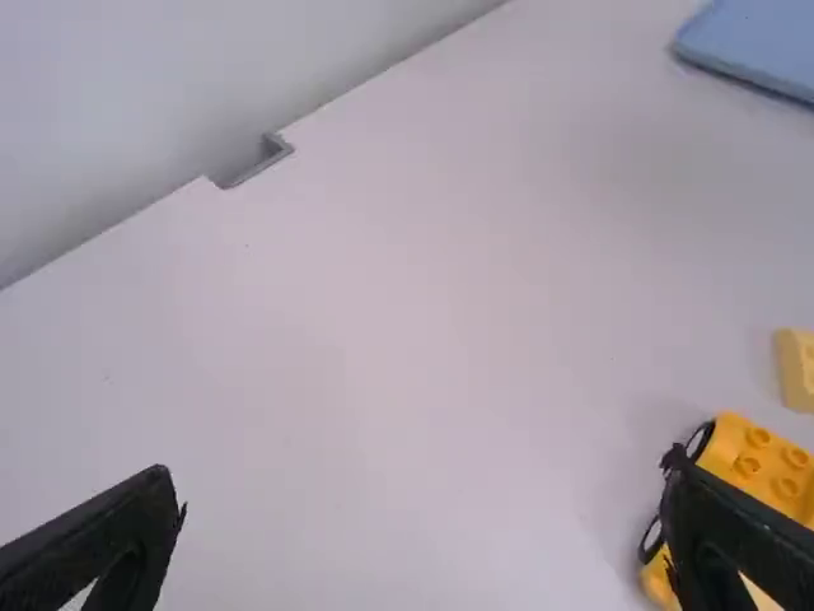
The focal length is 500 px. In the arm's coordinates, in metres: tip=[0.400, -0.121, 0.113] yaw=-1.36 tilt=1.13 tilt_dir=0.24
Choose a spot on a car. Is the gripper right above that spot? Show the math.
Car: at (762, 470)
Where the gripper would land: (444, 607)
Offset right in the picture ~ 0.143 m
Offset up in the picture ~ 0.048 m
Picture right, in the arm's axes = (cos(yaw), sin(yaw)) = (cos(-1.36), sin(-1.36)) = (0.209, -0.978)
Picture up, in the arm's axes = (-sin(yaw), cos(yaw)) = (0.978, 0.209)
Move = offset right * picture right + offset up * picture up = 0.143 * (0.209, -0.978) + 0.048 * (0.978, 0.209) = (0.077, -0.130) m
Target = tip + move = (0.400, -0.121) + (0.077, -0.130) = (0.477, -0.251) m
Length of the move = sqrt(0.077**2 + (-0.130)**2) = 0.151 m
Lined up (within 0.02 m)? 0.151 >= 0.02, so no
